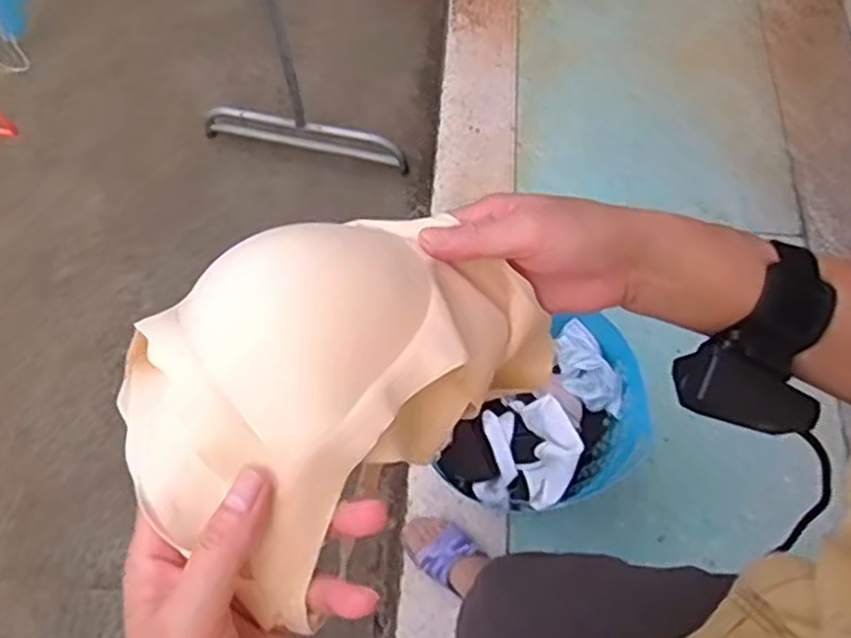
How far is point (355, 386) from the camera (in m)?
0.32
